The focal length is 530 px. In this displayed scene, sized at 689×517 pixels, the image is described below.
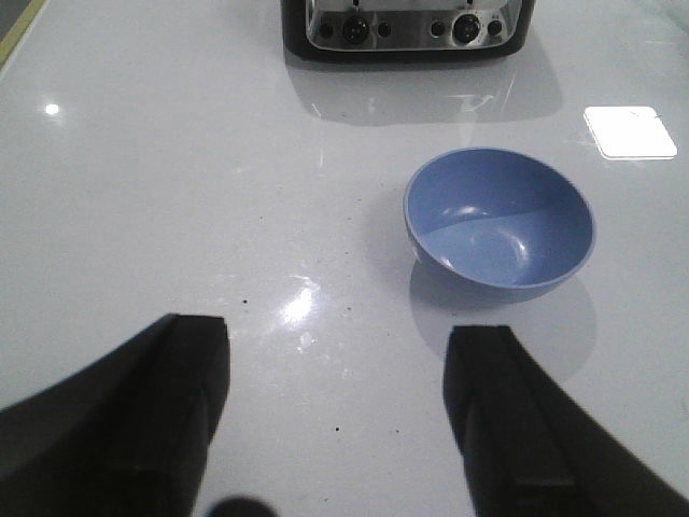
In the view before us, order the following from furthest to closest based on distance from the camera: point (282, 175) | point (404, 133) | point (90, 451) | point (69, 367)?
point (404, 133)
point (282, 175)
point (69, 367)
point (90, 451)

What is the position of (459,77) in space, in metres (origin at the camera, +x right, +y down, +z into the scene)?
(0.123, -0.171, 0.575)

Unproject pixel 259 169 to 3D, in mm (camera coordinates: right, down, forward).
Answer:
(-78, -59, 484)

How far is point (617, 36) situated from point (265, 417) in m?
0.58

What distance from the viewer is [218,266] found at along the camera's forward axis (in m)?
0.41

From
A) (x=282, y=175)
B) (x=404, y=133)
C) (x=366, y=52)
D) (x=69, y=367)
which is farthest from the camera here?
(x=366, y=52)

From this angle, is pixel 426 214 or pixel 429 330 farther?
pixel 426 214

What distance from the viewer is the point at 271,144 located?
19.88 inches

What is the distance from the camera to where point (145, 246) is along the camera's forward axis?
427 millimetres

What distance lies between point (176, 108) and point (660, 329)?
470mm

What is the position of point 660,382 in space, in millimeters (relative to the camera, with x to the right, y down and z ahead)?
(211, 99, 357)

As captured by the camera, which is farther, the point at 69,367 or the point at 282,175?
the point at 282,175

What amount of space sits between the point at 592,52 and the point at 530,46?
69 mm

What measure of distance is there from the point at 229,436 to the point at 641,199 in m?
0.39

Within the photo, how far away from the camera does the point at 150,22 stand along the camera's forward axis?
2.108ft

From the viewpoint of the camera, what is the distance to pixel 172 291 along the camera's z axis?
0.40 metres

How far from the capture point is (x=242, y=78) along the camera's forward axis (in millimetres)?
572

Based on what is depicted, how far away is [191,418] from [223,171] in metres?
0.41

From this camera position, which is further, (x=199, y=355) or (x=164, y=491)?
(x=199, y=355)

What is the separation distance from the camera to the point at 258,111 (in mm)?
536

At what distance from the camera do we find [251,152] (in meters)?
0.50

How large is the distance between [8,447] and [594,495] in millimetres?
75

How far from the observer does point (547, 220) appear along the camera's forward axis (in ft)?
1.36
